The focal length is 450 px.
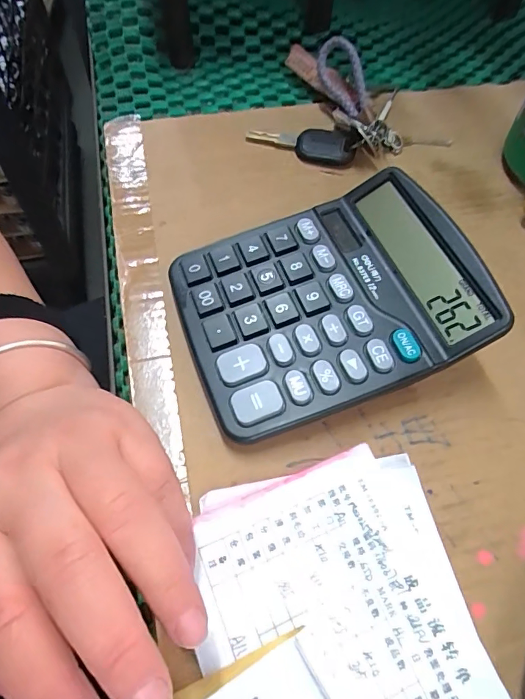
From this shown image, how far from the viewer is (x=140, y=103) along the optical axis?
35.1cm

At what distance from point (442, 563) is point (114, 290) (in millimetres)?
220

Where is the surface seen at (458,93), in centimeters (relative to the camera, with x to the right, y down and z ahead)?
(16.2, -21.2, 37.3)

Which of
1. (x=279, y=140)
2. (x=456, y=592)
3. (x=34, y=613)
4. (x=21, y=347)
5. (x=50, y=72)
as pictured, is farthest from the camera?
(x=50, y=72)

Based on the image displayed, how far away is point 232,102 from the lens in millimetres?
366

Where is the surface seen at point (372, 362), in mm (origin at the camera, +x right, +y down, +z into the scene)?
(52, 6, 214)

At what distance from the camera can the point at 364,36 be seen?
414mm

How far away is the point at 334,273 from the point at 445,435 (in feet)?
0.325

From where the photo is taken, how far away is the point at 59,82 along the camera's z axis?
128.8cm

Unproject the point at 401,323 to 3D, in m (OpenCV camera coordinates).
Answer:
(0.068, -0.013, 0.222)

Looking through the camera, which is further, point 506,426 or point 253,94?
point 253,94

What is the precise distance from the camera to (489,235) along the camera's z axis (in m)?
0.296

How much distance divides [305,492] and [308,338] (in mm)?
73

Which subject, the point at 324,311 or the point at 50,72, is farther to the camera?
the point at 50,72

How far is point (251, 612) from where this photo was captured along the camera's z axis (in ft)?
0.587

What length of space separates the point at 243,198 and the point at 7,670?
0.273m

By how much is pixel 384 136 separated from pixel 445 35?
200 mm

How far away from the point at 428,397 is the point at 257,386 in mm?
90

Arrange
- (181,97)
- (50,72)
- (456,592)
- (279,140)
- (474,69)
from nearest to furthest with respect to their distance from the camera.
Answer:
1. (456,592)
2. (279,140)
3. (181,97)
4. (474,69)
5. (50,72)

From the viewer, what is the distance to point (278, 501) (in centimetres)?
20.0

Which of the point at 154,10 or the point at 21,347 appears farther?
the point at 154,10

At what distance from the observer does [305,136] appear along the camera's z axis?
0.324 meters

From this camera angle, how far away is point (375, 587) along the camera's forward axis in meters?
0.184
